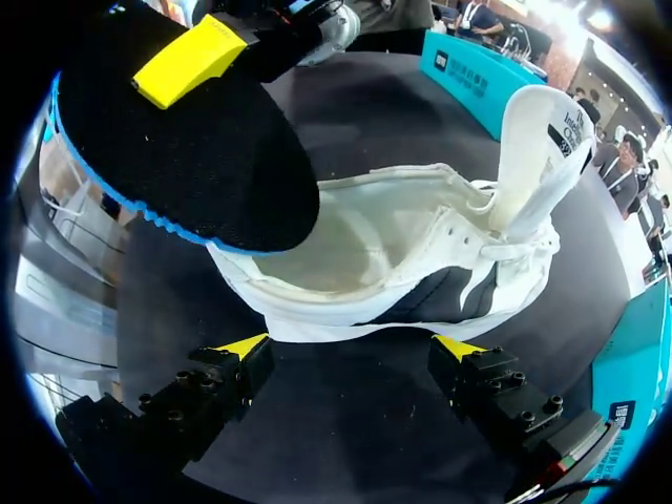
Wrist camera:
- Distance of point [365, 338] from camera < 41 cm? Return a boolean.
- True
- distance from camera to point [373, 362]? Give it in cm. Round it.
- 17 cm
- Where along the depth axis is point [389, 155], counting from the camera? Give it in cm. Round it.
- 26 cm
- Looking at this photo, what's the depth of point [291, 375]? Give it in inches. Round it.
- 6 in
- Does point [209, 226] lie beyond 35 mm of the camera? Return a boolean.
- True
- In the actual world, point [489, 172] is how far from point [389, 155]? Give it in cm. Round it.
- 15 cm
